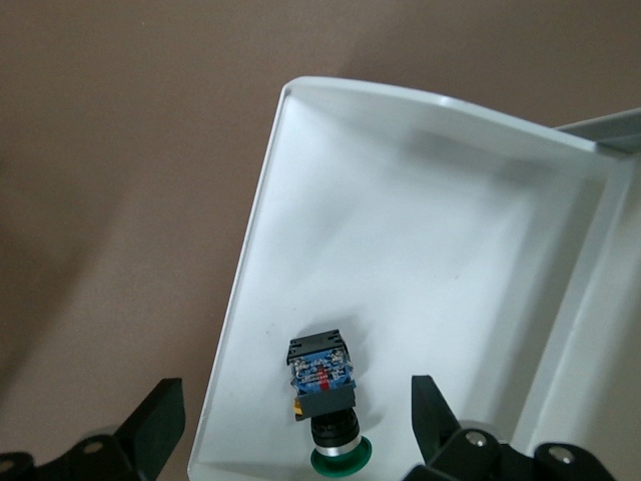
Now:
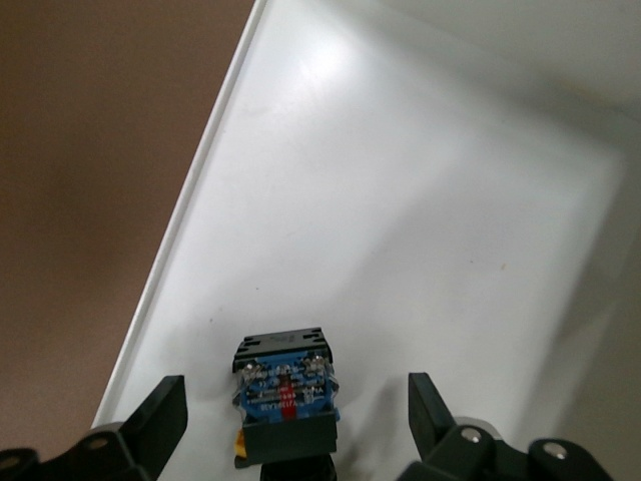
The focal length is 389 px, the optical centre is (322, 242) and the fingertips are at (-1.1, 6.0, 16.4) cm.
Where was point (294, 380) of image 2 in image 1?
[325, 367]
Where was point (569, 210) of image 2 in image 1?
[501, 232]
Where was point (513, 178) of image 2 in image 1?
[459, 217]
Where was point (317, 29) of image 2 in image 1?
[315, 135]
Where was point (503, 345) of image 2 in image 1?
[461, 326]
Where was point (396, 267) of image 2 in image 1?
[384, 285]
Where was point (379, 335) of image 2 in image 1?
[377, 329]
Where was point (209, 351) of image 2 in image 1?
[269, 351]
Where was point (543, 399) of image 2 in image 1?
[491, 358]
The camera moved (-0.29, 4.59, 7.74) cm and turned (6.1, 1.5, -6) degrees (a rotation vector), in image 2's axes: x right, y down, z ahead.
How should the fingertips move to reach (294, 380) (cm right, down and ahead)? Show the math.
Same point in image 1: (325, 367)
Lens distortion: small
Corrected for the turn = (325, 367) rotated by (-6.1, -1.5, 6) degrees = (299, 414)
Parallax in y = 414 - 380 = 34 px
Pixels from centre = 414 - 242 = 172 px
Depth = (focal length × move down - pixels from centre × move ahead) / parallax = (389 × 4.59 - 172 × 7.74) / 34 = (1785.51 - 1331.28) / 34 = 454.23 / 34 = 13.4 cm
Right of the camera = (x - centre x) × depth / focal length = (294 - 322) × 13.4 / 389 = -1.0 cm
Down from the camera = (y - centre y) × depth / focal length = (380 - 242) × 13.4 / 389 = 4.8 cm
From the fingertips = (right, down, depth) - fingertips = (-1.0, 4.8, 13.4) - (-1.1, 6.0, 16.4) = (0.1, -1.2, -3.0) cm
If I closed now, would that point be between the fingertips? maybe
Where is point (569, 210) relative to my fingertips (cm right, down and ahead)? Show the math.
Same point in image 1: (501, 232)
Lens distortion: small
Corrected for the turn = (501, 232) rotated by (-6.1, -1.5, 6) degrees = (488, 291)
Parallax in x = 488 - 569 = -81 px
Pixels from centre = 488 - 322 = 166 px
Depth = (focal length × move right - pixels from centre × move ahead) / parallax = (389 × (-0.29) - 166 × 7.74) / (-81) = (-112.81 - 1284.84) / (-81) = -1397.65 / (-81) = 17.3 cm
Right of the camera = (x - centre x) × depth / focal length = (569 - 322) × 17.3 / 389 = 11.0 cm
Down from the camera = (y - centre y) × depth / focal length = (210 - 242) × 17.3 / 389 = -1.4 cm
From the fingertips = (right, down, depth) - fingertips = (11.0, -1.4, 17.3) - (-1.1, 6.0, 16.4) = (12.1, -7.4, 0.9) cm
If I closed now, would that point be between the fingertips? no
